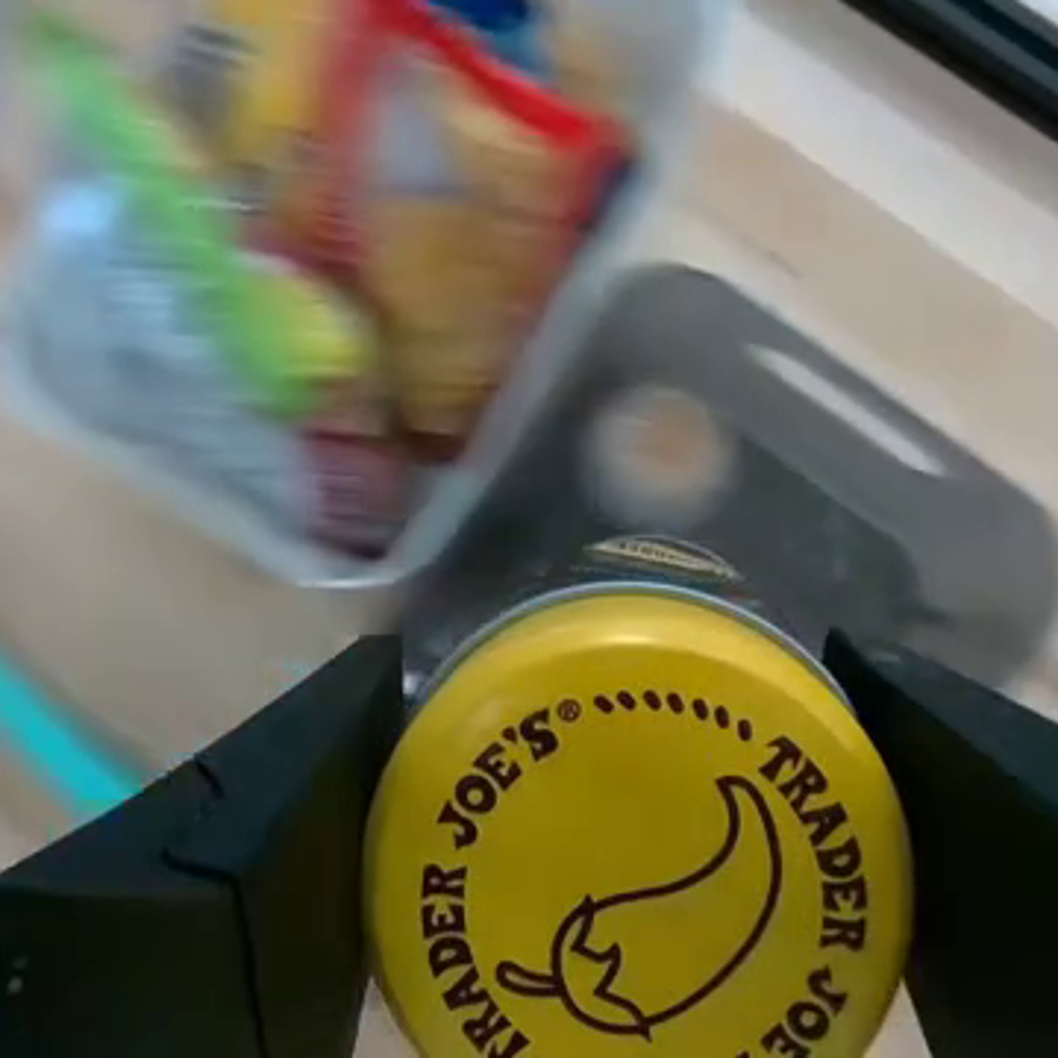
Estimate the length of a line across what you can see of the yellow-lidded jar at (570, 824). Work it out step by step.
Actual span ≈ 4.4 cm
Opposite edges: (371, 824), (903, 824)
Apparent span = 903 − 371 = 532 px
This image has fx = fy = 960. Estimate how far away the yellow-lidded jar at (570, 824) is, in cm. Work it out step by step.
Distance from the camera = focal length × actual span ÷ apparent span = 960 × 4.4 ÷ 532 = 7.9 cm
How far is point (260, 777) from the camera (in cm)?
7.1
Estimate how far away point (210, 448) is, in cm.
24.6
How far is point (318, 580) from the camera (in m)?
0.250
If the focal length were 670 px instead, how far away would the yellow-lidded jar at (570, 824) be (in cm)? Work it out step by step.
Distance from the camera = focal length × actual span ÷ apparent span = 670 × 4.4 ÷ 532 = 5.5 cm
